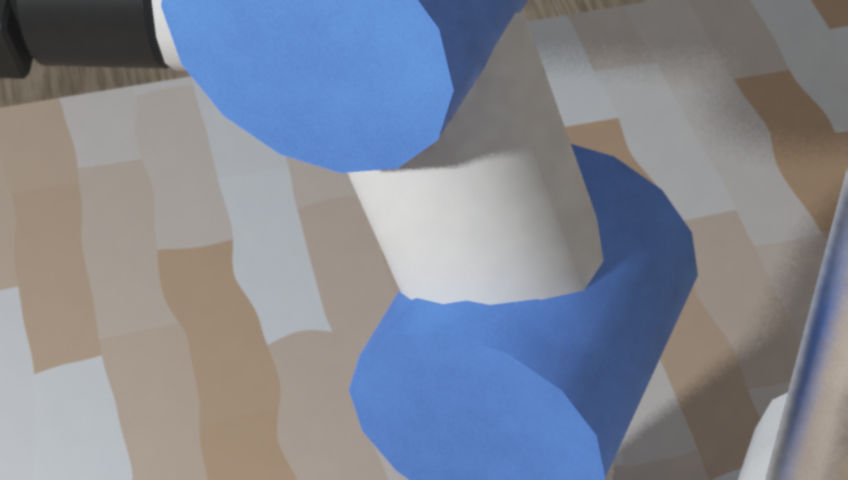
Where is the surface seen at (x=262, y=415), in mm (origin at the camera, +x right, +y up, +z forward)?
(-64, -70, 708)

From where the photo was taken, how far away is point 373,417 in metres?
0.515

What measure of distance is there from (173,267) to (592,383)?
32.4 centimetres

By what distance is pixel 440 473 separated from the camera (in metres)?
0.520

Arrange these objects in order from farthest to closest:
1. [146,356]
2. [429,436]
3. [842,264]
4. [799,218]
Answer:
1. [799,218]
2. [146,356]
3. [429,436]
4. [842,264]

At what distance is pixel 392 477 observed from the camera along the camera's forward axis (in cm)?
68.6

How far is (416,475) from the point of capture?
1.726 ft

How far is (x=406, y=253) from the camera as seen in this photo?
0.482 metres

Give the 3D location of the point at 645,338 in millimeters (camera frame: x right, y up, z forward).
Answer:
(63, -28, 505)

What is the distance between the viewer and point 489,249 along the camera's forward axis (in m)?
0.473

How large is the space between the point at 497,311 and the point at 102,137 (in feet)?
1.275

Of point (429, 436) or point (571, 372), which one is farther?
point (429, 436)

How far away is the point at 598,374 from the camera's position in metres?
0.485

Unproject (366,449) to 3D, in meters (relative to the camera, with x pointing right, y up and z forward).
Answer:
(-0.022, -0.082, 0.695)

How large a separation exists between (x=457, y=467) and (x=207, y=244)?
28.8 centimetres

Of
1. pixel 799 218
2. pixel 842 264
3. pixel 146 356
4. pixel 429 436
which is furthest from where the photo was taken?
pixel 799 218

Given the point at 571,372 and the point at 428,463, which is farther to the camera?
the point at 428,463

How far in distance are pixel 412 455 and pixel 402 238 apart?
0.076m

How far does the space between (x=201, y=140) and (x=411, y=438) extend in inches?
13.39

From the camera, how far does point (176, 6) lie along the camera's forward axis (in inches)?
17.10

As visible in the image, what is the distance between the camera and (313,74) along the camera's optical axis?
16.94 inches

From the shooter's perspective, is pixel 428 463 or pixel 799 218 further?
pixel 799 218

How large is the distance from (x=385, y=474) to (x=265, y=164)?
0.185m
